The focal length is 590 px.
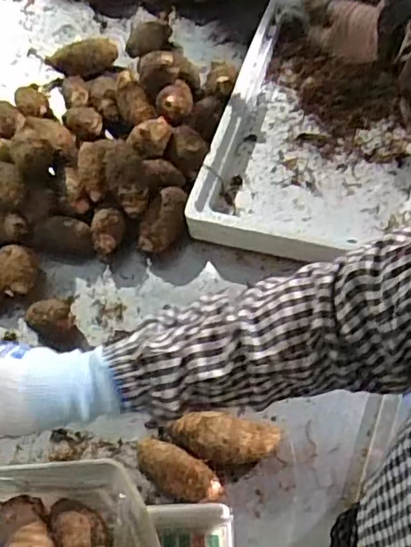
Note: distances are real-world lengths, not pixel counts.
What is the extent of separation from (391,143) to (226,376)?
0.537 meters

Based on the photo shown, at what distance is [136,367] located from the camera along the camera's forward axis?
16.98 inches

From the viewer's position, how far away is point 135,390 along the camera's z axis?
431mm

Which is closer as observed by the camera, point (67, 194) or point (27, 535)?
point (27, 535)

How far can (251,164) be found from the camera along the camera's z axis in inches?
33.46

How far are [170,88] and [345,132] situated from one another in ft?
0.834

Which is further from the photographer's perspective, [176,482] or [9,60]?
[9,60]

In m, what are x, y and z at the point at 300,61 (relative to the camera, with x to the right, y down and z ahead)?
(0.149, -0.329, 0.949)

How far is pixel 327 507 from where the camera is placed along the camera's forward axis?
587 millimetres

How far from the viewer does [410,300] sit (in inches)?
14.05

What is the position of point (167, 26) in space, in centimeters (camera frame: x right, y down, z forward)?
(-6.3, -41.6, 104.4)

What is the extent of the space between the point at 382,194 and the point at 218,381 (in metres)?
0.465

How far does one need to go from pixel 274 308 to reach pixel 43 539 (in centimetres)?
23.9

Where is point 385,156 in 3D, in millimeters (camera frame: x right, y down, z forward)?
(248, -161, 821)

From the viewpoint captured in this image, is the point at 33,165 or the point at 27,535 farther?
the point at 33,165

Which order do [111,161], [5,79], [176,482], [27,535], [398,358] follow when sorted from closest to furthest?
[398,358] → [27,535] → [176,482] → [111,161] → [5,79]

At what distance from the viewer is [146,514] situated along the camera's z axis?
50.5 centimetres

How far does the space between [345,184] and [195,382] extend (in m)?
0.467

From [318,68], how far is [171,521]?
69.7 cm

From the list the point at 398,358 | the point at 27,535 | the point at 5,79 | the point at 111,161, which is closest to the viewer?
the point at 398,358

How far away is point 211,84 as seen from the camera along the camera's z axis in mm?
897

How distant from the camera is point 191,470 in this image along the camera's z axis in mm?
588

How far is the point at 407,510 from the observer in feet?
0.995
